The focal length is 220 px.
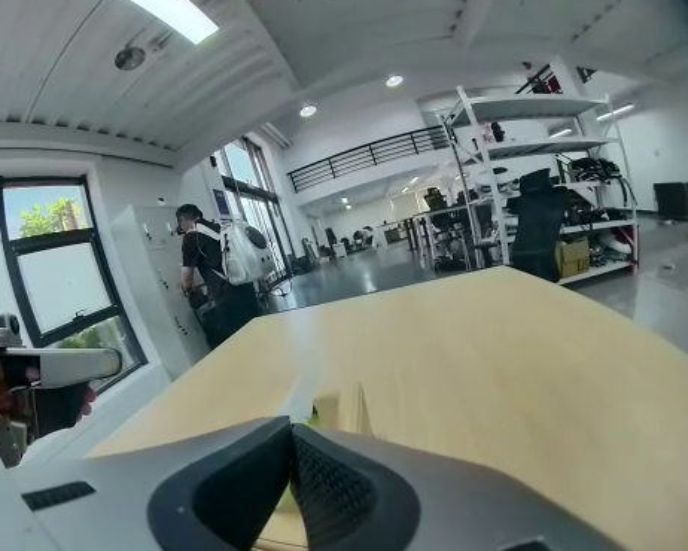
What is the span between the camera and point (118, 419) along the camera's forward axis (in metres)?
1.056

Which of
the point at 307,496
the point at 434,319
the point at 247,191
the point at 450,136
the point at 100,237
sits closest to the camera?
the point at 307,496

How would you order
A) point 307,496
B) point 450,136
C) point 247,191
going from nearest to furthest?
point 307,496 → point 450,136 → point 247,191

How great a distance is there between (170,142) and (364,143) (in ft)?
11.858

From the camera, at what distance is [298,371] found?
422mm

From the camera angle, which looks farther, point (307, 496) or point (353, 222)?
point (353, 222)

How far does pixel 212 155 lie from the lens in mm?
3263

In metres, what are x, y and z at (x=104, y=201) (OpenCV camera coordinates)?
(-2.148, -0.812, 1.378)

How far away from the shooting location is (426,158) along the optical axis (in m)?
4.537

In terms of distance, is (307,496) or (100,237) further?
(100,237)

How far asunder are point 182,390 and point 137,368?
6.912 ft

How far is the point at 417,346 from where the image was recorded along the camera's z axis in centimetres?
42.2

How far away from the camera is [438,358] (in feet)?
1.205

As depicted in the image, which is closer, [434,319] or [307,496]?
[307,496]

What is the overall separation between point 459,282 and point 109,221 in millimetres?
2634

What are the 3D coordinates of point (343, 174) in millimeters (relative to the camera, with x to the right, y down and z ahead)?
(31, -2080, 4630)

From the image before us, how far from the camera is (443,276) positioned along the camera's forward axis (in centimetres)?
249.6

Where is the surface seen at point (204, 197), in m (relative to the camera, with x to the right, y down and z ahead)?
(-1.987, -1.232, 2.904)

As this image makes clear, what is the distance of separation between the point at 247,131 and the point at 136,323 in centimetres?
246.1

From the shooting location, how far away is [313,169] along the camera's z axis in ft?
15.336

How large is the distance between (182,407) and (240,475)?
460 millimetres

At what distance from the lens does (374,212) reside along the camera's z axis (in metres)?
4.758

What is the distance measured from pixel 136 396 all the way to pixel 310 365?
2140 millimetres
